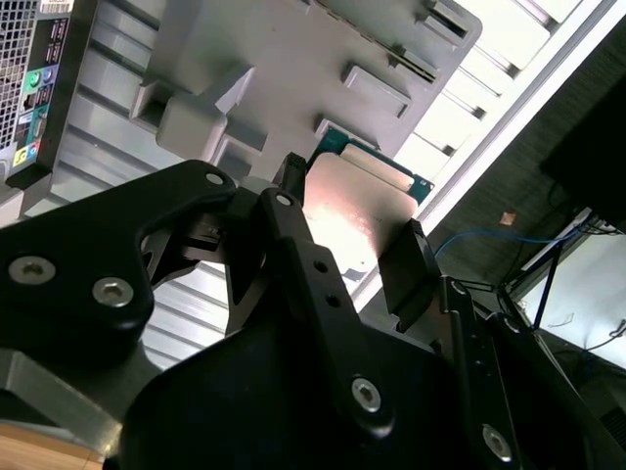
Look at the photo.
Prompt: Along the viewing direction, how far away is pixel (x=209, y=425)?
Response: I'd estimate 5.6 centimeters.

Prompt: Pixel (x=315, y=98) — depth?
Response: Somewhere near 32.1 centimeters.

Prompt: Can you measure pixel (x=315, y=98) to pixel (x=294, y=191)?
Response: Around 21.4 centimeters, point to point.

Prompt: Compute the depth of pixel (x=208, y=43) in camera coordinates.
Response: About 30.1 centimeters.

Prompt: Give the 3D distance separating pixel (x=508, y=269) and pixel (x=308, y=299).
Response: They're about 159.6 centimeters apart.

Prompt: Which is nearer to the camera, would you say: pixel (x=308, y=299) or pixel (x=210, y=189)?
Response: Pixel (x=308, y=299) is closest.

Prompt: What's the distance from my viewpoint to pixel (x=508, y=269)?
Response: It's 147.8 centimeters away.

